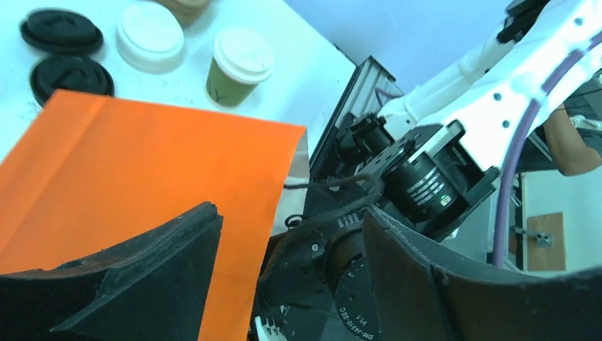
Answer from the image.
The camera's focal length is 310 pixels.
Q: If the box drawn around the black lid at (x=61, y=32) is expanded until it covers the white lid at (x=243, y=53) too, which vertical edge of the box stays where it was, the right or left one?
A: left
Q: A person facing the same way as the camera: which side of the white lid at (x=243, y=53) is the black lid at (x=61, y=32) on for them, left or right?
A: left
